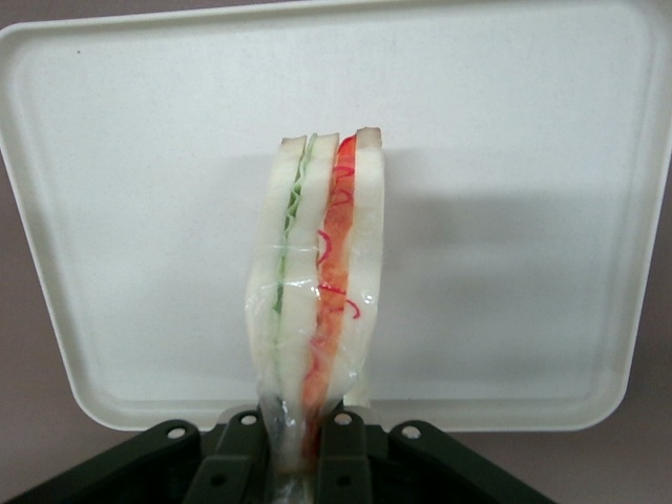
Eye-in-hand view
Q1. camera to the spot at column 400, row 456 longer than camera to the sandwich? Not visible? Then just say "NOT_FOUND".
A1. No.

Q2. Tell me if the tray at pixel column 525, row 209 is beyond 10 cm from the camera. Not visible? Then just say "NOT_FOUND".
A2. Yes.

